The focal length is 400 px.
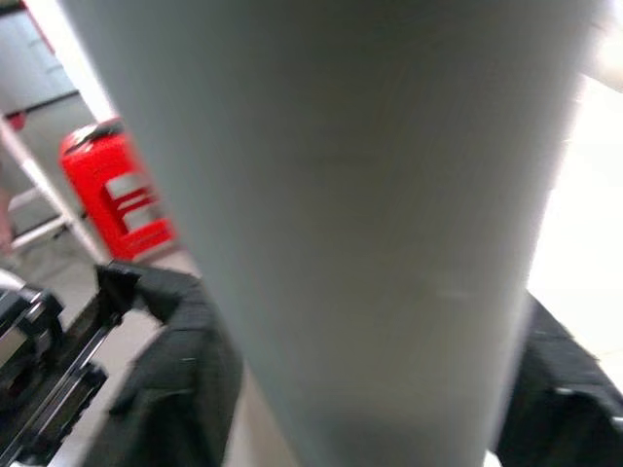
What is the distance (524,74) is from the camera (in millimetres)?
42

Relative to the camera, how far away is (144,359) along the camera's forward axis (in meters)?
0.066

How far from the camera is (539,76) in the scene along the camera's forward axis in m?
0.043

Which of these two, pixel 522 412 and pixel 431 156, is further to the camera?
pixel 522 412

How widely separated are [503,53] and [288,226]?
0.097 ft

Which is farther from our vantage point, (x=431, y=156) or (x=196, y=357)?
(x=196, y=357)

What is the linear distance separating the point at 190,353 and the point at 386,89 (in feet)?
0.167

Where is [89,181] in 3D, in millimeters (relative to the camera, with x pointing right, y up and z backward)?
(-474, 105, -839)

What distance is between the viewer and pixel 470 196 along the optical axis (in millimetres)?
46

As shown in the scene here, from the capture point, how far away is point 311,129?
1.71 inches

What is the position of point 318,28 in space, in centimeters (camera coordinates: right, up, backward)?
(0.1, 2.0, -4.0)

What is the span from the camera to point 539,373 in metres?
0.062

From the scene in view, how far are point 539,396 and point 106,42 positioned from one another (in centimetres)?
7.8

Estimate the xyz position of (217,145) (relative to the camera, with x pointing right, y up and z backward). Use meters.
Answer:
(-0.011, 0.010, -0.046)

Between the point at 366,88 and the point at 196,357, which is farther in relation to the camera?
the point at 196,357

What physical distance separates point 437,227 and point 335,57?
0.88 inches

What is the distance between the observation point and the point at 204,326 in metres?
0.070

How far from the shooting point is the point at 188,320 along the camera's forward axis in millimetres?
71

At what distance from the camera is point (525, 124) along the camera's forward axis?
4.4 cm
